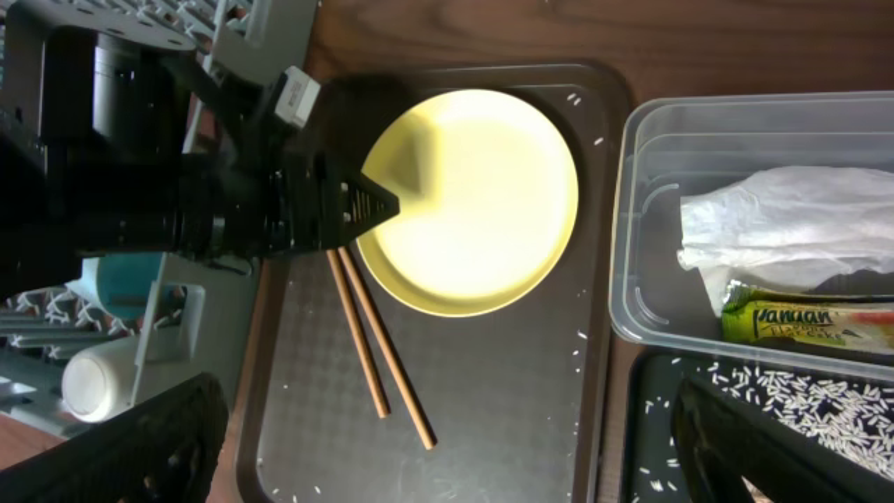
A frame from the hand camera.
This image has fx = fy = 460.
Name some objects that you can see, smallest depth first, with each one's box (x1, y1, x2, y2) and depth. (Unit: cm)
1. white plastic bag: [677, 166, 894, 316], 27.4 cm
2. yellow green snack packet: [721, 281, 894, 355], 27.9 cm
3. black tray: [620, 349, 894, 503], 31.0 cm
4. clear plastic container: [609, 92, 894, 380], 31.5 cm
5. black tray: [237, 64, 629, 503], 33.9 cm
6. white cup: [61, 337, 138, 422], 34.6 cm
7. brown wooden chopstick: [338, 247, 436, 450], 36.0 cm
8. yellow plate: [358, 89, 578, 317], 37.4 cm
9. brown wooden chopstick: [327, 250, 390, 418], 39.5 cm
10. gray dish rack: [0, 0, 318, 437], 40.4 cm

